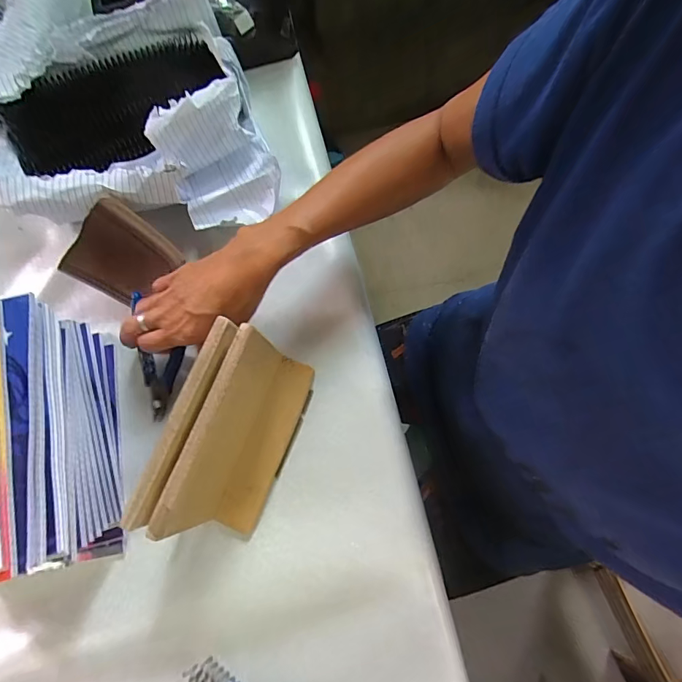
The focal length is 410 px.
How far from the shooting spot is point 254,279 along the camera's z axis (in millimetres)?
329

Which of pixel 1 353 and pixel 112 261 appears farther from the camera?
pixel 112 261

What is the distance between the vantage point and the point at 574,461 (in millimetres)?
268

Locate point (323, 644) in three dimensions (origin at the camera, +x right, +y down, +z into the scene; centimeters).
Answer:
(-1.4, 25.0, 34.0)

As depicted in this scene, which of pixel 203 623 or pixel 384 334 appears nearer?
pixel 203 623

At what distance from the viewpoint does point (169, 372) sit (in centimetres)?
40.8

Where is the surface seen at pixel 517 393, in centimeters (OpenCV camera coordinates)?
(13.0, 3.9, 30.6)

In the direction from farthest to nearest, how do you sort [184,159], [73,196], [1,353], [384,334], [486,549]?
[384,334], [486,549], [184,159], [73,196], [1,353]

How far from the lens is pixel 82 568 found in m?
0.37

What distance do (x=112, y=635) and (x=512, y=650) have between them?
46.50 inches

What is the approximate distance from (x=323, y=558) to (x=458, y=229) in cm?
108.9

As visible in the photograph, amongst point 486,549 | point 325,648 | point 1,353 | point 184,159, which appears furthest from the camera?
point 486,549

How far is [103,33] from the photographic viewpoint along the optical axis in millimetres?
402

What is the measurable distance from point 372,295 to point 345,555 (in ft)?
3.12

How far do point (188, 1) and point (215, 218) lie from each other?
215 mm

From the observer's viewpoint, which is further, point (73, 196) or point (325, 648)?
point (73, 196)

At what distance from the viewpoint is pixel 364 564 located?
35.6cm

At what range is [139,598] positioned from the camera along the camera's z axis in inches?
14.12

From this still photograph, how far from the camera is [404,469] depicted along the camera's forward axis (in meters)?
0.39

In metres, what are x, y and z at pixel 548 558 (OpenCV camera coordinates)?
(0.232, 0.244, 0.462)

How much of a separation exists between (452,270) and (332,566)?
43.28 inches

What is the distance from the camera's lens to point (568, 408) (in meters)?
0.27

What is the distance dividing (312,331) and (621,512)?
11.20 inches
